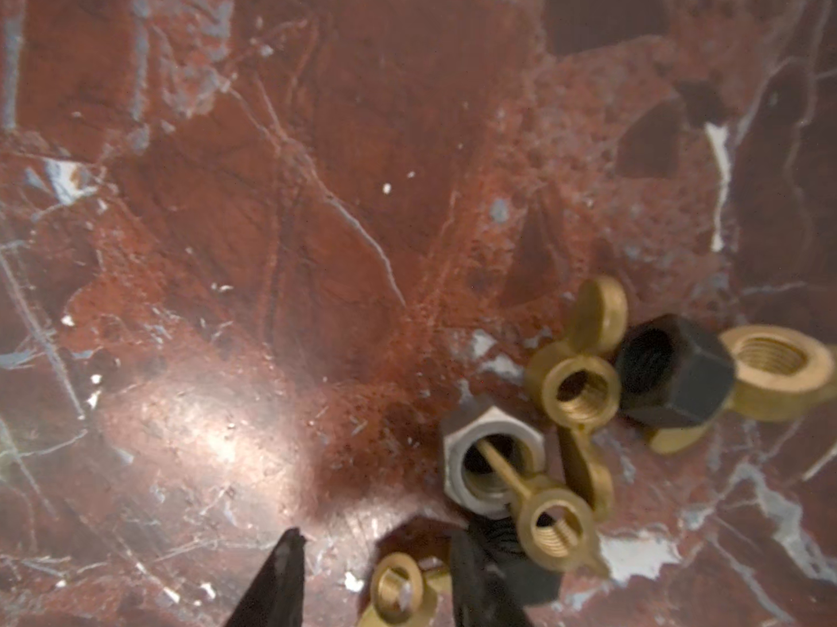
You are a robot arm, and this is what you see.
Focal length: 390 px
Operator: What's the camera depth reading for the black hex nut seen at (675, 365)? Give it in meters. Number only.
Robot: 0.077
Operator: Determine whether the black hex nut seen at (675, 365) is positioned to the right of the gripper in the frame.
Robot: Yes.
